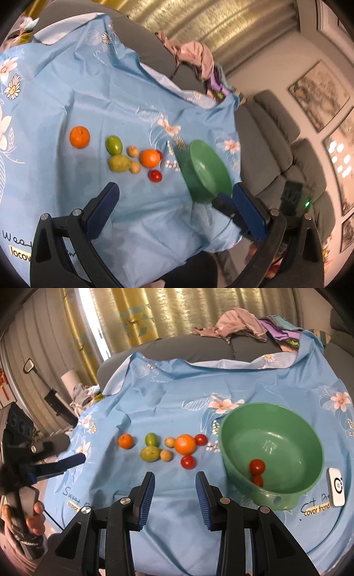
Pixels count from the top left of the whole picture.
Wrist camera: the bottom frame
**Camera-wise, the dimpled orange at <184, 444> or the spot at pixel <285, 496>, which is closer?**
The spot at pixel <285, 496>

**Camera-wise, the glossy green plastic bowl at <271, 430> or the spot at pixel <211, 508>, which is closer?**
The spot at pixel <211, 508>

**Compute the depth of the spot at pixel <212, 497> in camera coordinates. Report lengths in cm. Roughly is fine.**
About 8 cm

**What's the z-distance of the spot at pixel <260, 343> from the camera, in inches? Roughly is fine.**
About 17 in

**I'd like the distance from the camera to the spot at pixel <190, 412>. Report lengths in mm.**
About 388 mm

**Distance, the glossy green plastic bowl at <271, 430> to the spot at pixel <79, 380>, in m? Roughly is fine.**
About 1.41 m

